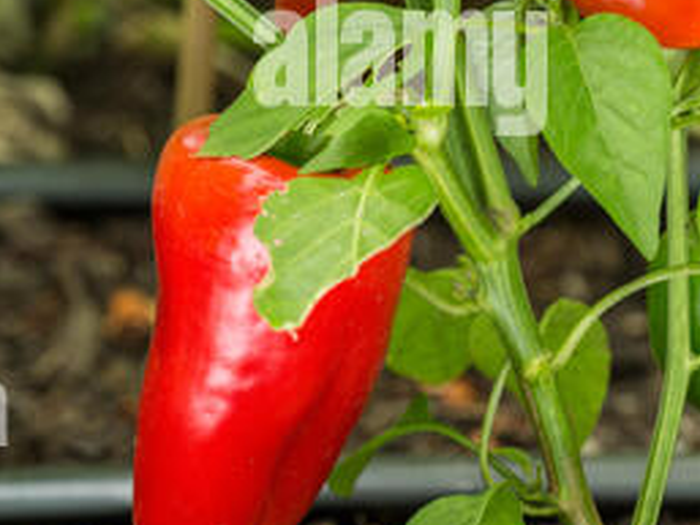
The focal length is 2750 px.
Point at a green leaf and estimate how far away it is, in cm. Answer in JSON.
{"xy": [611, 118], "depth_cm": 60.3}
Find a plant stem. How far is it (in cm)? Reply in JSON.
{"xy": [671, 368], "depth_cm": 69.9}
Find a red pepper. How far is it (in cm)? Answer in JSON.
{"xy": [243, 374], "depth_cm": 68.8}
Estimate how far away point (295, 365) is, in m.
0.690
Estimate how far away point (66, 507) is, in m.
0.862
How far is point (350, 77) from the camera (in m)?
0.608
